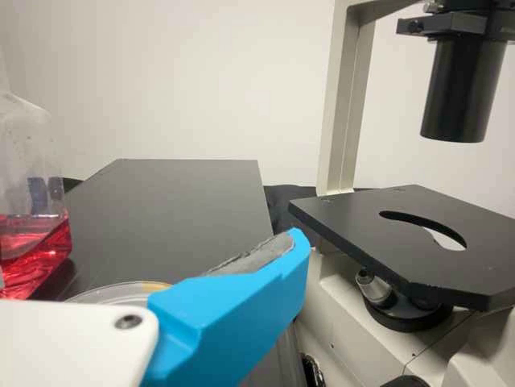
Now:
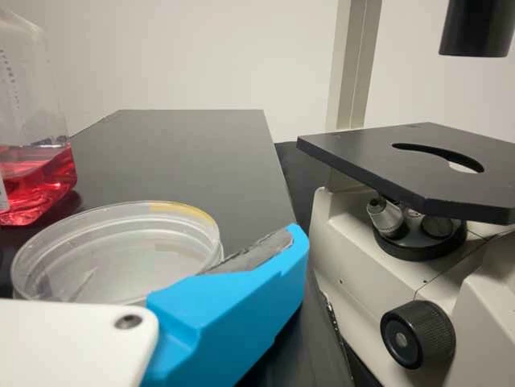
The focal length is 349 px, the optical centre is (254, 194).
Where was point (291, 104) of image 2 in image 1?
[285, 149]
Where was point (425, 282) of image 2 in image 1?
[413, 356]
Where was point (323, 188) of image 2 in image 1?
[314, 248]
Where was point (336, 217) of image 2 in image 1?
[327, 278]
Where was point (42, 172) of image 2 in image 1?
[39, 246]
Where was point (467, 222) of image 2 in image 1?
hidden
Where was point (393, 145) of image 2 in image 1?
[380, 213]
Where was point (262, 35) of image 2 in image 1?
[258, 84]
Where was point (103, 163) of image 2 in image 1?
[98, 224]
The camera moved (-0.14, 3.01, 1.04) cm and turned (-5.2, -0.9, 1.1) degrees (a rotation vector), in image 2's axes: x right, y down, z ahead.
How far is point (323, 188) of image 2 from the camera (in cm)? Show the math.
In image 1: (314, 248)
Lens distortion: small
Corrected for the turn = (314, 248) rotated by (5.2, 0.9, -1.1) degrees = (320, 215)
Shift in y = 215 - 188 = 27 px
Pixels from centre = 215 - 194 = 21 px
Depth = (focal length · move down - pixels from centre · move ahead) / shift = (349 · 3.01 - 21 · 1.04) / 27 = (1050.49 - 21.84) / 27 = 1028.65 / 27 = 38.1 cm
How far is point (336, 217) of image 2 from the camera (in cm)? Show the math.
In image 1: (327, 278)
Lens distortion: small
Corrected for the turn = (327, 278) rotated by (5.2, 0.9, -1.1) degrees = (333, 244)
Shift in y = 244 - 217 = 27 px
Pixels from centre = 244 - 194 = 50 px
Depth = (focal length · move down - pixels from centre · move ahead) / shift = (349 · 3.01 - 50 · 1.04) / 27 = (1050.49 - 52) / 27 = 998.49 / 27 = 37.0 cm
